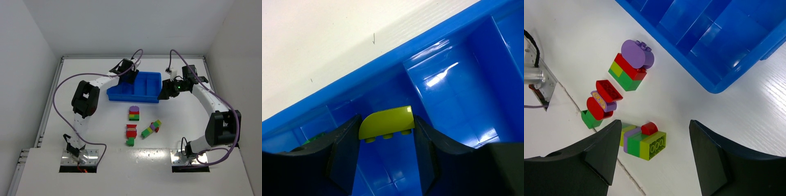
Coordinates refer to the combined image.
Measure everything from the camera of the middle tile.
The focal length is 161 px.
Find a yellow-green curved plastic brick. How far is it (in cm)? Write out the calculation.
Pixel: (385, 119)
Opposite edges: (359, 130), (413, 118)
Size in pixels = √((413 - 359)² + (130 - 118)²) = 55 px
Physical size ≈ 4.7 cm
Depth = focal length × physical size / size in pixels = 161 × 4.7 / 55 = 13.8 cm
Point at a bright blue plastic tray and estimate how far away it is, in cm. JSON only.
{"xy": [445, 81], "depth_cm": 19.2}
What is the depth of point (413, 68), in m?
0.194
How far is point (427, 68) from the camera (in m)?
0.192
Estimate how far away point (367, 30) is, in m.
0.199
